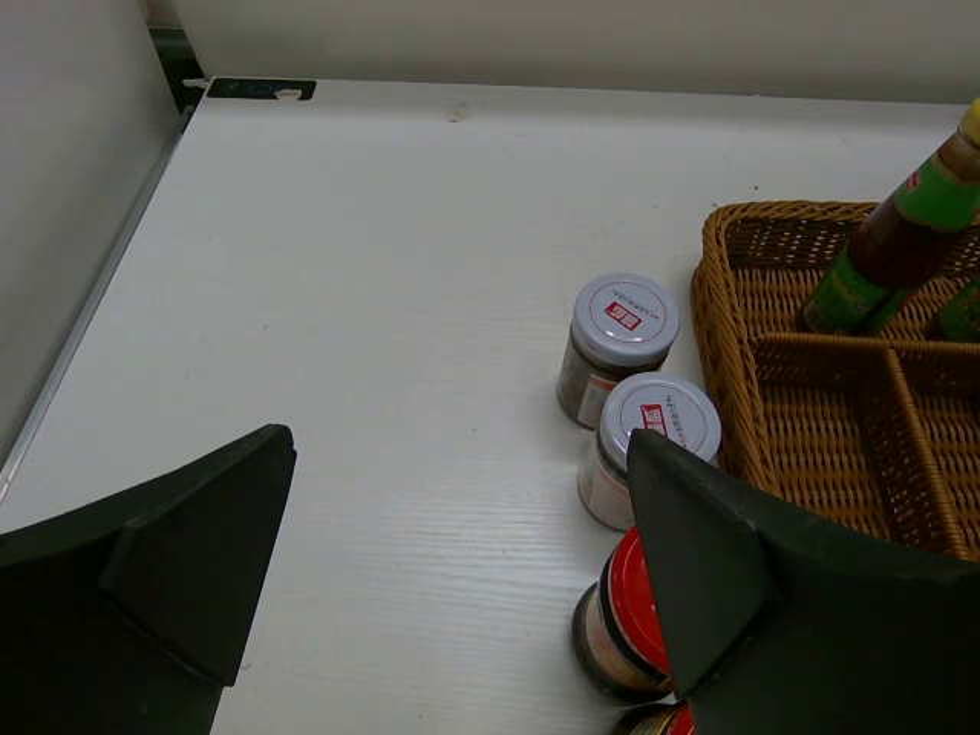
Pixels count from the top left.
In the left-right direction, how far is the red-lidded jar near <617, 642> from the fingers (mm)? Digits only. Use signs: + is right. 61
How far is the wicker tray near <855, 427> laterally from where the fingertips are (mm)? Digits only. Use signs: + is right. 261
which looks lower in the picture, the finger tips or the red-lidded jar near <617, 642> the red-lidded jar near <617, 642>
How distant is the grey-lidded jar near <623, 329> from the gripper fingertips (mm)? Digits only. 215
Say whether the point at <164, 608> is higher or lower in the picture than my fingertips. lower
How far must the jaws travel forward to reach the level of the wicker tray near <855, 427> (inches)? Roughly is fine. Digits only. 6
